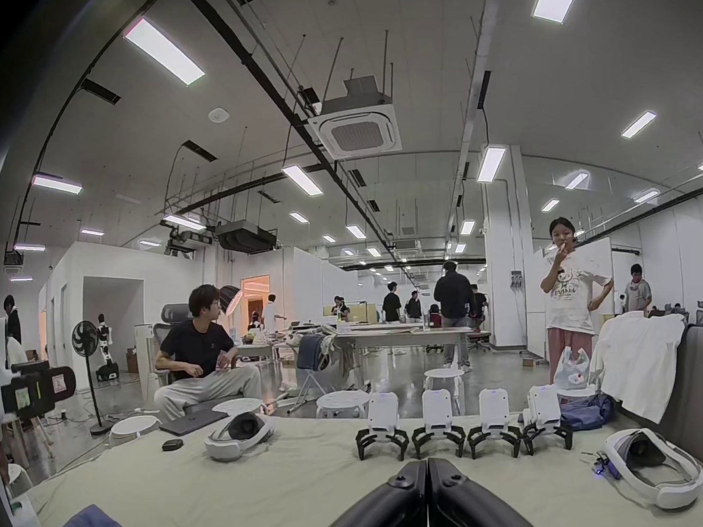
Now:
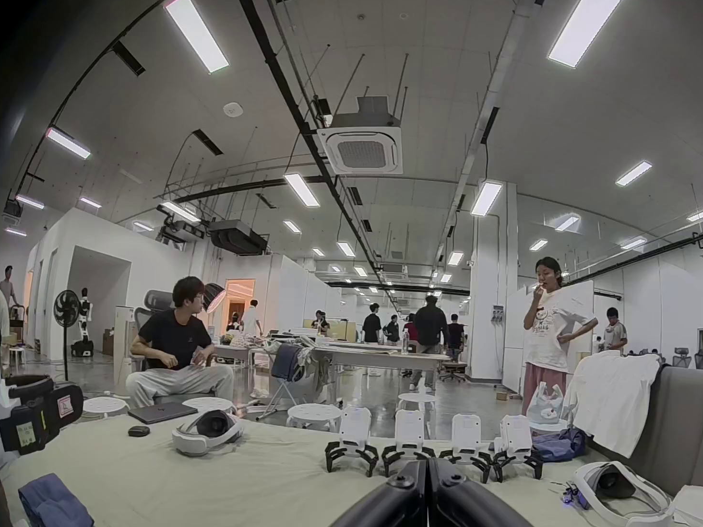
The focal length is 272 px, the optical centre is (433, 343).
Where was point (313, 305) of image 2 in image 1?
[331, 291]
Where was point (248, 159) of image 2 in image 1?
[244, 160]
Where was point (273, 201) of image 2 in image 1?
[276, 195]
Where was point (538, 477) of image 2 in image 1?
[568, 447]
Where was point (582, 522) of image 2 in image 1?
[614, 493]
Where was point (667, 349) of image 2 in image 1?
[690, 303]
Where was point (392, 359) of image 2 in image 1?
[415, 337]
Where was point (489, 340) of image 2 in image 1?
[510, 306]
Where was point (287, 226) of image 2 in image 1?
[294, 218]
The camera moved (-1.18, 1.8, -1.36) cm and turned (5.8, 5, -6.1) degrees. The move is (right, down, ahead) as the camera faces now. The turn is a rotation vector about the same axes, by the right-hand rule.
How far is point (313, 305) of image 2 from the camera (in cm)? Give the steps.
In image 1: (331, 291)
Lens distortion: too large to triangulate
Depth ~ 773.6 cm
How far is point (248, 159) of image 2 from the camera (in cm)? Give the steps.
In image 1: (244, 160)
Lens distortion: too large to triangulate
Depth ~ 455.8 cm
